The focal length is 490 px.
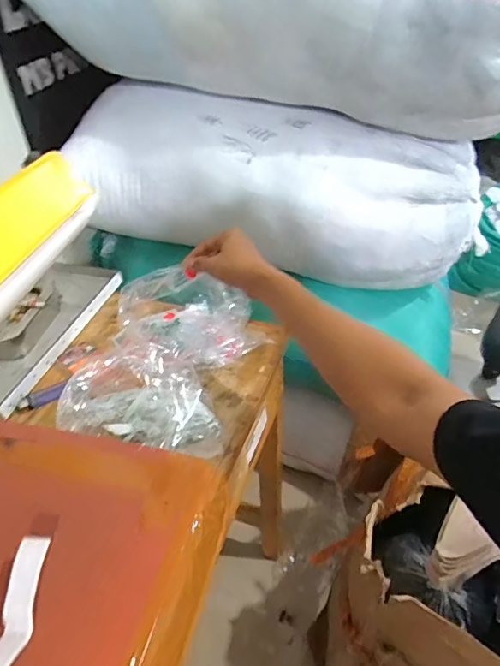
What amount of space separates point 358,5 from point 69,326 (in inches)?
26.43

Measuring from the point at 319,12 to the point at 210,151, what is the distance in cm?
29.0

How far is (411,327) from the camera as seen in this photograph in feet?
3.849

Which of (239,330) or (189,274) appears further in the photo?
(239,330)

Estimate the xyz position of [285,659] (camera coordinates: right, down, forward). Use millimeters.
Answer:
(81, 742, 1108)

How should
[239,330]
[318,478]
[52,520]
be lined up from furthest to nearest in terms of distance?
[318,478] → [239,330] → [52,520]

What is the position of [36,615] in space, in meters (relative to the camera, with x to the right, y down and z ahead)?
(-0.154, 0.204, 0.353)

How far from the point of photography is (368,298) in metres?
1.149

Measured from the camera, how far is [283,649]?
1.126 metres

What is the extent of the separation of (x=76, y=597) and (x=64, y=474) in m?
0.100

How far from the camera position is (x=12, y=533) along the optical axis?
15.67 inches

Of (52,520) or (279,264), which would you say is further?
(279,264)

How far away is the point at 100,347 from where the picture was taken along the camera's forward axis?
77.3 centimetres

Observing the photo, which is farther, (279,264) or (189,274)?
(279,264)

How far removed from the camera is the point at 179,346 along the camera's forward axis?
73.7cm

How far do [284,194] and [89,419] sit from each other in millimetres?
543

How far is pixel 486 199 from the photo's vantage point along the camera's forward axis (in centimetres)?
204.5

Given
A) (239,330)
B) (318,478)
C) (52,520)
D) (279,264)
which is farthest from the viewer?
(318,478)

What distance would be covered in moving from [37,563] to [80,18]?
897 millimetres

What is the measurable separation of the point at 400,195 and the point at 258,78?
344mm

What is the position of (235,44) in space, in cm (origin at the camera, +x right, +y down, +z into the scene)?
(-2.5, -51.1, 86.2)

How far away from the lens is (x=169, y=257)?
3.878 feet

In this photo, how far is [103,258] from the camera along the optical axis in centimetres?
123.4
